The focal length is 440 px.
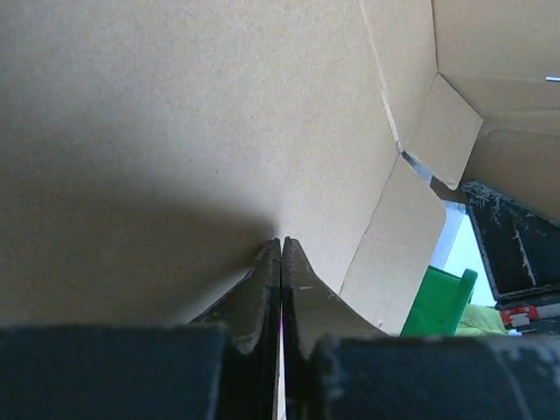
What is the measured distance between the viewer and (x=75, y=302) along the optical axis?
8.8cm

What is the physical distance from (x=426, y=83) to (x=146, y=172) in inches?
7.95

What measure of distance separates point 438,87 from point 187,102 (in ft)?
0.686

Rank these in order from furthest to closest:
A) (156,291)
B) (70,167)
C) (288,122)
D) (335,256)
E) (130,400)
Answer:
(335,256) > (288,122) > (156,291) > (70,167) > (130,400)

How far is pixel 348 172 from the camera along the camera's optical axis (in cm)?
19.1

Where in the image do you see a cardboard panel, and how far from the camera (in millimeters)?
[148,96], 86 millimeters

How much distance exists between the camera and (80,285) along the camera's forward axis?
0.289 ft

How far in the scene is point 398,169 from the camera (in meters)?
0.254

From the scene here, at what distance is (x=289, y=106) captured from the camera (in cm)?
13.2

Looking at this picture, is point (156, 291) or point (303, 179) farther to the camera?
point (303, 179)

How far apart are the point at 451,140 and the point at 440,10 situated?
0.085 m

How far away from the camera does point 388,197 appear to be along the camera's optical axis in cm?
25.3

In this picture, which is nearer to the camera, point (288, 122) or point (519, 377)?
point (519, 377)

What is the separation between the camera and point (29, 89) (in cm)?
6.7

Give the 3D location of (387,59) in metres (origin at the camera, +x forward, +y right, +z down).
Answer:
(0.184, 0.046, -0.065)

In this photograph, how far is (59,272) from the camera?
0.272ft

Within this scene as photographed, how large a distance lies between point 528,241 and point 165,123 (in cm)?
25.1

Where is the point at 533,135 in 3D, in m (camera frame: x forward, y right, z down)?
(0.273, 0.163, -0.048)
